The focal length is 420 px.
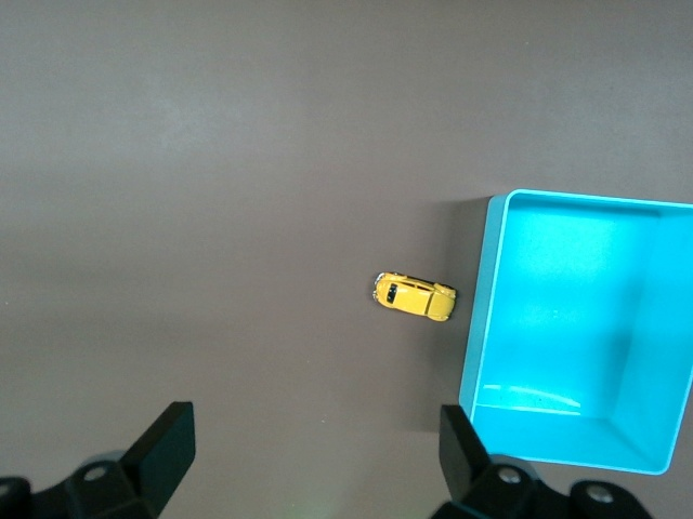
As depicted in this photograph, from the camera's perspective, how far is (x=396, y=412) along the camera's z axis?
609 mm

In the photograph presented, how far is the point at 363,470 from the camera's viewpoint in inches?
24.80

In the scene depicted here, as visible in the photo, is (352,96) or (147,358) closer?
(352,96)

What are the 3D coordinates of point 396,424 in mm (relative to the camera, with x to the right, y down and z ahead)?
(70, 240, 613)

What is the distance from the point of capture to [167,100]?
0.537m

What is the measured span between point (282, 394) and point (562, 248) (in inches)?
17.29

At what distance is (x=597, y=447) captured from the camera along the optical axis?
1.758ft

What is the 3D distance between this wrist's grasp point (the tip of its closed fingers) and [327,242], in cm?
40.9

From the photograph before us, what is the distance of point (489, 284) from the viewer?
481mm

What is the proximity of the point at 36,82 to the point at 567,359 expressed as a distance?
2.636ft

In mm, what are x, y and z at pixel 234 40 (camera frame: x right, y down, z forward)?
(-143, -276, 518)

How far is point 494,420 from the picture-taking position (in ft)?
1.883

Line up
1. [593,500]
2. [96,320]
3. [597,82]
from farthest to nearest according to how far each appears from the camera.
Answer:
[96,320] → [597,82] → [593,500]

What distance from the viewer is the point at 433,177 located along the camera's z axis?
1.773 feet

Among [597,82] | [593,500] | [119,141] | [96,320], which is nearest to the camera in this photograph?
[593,500]

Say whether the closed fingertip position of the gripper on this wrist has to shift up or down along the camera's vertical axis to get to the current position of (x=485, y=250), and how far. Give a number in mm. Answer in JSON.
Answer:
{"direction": "up", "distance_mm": 74}

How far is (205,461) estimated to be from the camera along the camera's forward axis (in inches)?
25.21

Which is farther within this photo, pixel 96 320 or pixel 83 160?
pixel 96 320

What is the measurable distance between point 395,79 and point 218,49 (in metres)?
0.226

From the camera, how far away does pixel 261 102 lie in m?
0.531

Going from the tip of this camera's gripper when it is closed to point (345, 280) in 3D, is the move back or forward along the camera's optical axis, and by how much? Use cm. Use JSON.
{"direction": "forward", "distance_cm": 41.0}

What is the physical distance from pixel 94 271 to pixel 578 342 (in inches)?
26.91

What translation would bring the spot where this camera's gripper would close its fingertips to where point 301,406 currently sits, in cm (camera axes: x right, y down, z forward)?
(-5.9, 15.3, 45.0)

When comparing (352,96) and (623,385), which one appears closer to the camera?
(352,96)

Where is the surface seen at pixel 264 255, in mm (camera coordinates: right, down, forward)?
(-114, -8, 571)

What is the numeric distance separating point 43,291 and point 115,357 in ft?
0.452

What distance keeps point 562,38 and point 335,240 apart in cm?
37.2
